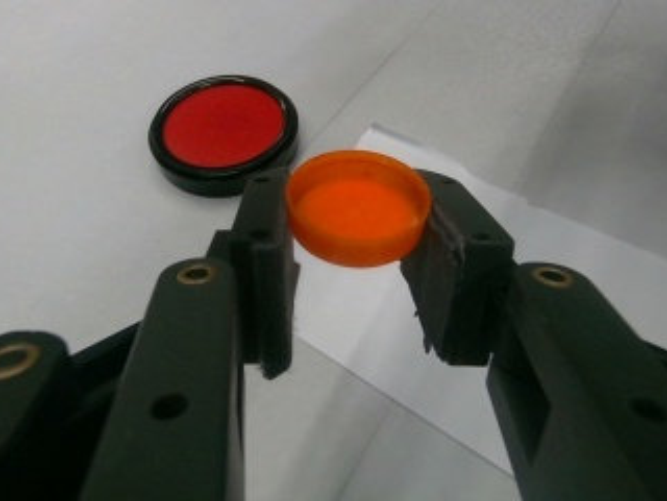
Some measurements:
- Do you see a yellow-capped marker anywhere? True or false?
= False.
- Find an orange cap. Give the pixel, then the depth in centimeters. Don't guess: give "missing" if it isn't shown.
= (357, 207), 7.8 cm
